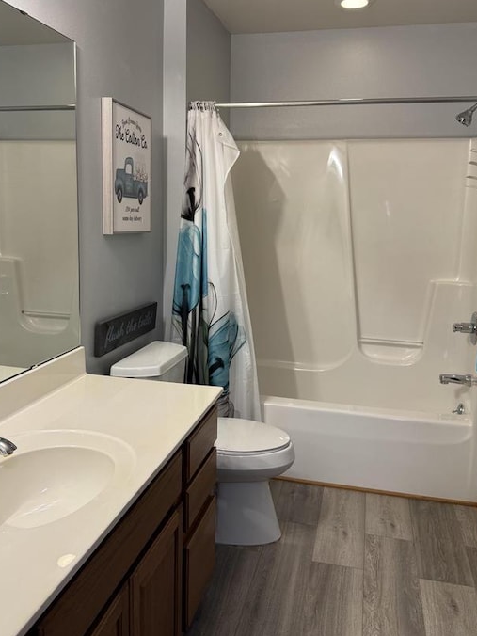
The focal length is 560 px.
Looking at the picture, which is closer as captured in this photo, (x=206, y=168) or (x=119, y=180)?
(x=119, y=180)

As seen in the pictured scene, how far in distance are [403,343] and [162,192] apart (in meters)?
1.66

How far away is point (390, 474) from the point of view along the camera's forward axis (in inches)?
108

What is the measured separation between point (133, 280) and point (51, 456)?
110 centimetres

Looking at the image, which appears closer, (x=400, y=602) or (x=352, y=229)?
(x=400, y=602)

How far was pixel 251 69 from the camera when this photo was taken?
330 cm

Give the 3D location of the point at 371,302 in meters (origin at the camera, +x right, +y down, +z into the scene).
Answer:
(0.79, -0.09, 3.32)

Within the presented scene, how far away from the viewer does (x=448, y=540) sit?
242cm

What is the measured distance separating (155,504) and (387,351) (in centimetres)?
228

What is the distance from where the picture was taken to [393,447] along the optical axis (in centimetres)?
270

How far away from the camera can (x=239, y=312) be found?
8.60ft

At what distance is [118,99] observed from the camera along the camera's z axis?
209 cm

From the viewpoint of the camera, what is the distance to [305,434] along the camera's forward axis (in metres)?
2.78

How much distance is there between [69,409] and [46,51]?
3.49 ft

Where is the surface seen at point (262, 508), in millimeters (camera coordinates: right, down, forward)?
(96, 783, 2345)

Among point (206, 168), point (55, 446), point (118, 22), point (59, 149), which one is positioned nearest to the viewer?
point (55, 446)

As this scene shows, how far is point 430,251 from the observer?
319 centimetres

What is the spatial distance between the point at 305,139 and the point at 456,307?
1.30 metres

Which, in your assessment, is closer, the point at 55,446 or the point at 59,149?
the point at 55,446

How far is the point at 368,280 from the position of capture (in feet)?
10.9

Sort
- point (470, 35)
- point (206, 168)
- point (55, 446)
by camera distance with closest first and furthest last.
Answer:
point (55, 446), point (206, 168), point (470, 35)

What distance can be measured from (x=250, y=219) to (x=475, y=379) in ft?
5.05

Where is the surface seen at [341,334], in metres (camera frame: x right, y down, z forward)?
(0.61, 0.09, 3.33)
